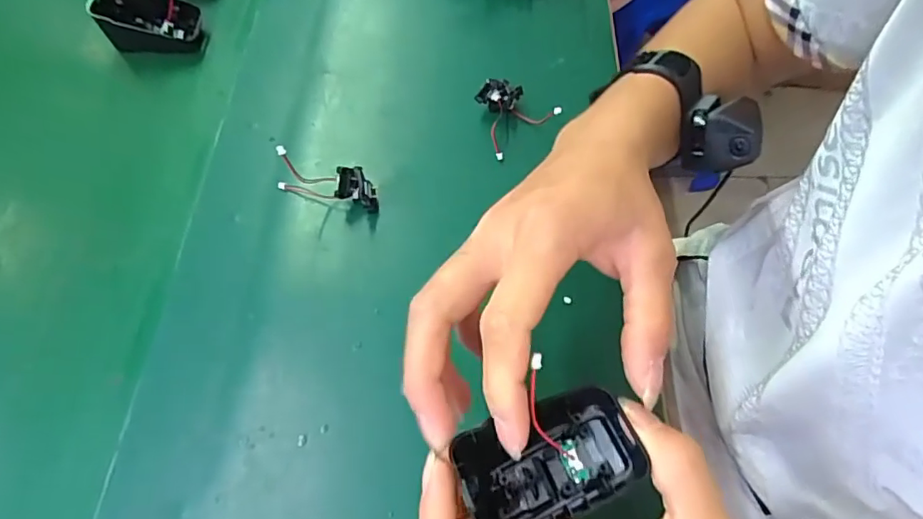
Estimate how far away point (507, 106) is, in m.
0.39
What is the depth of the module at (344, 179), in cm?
36.7
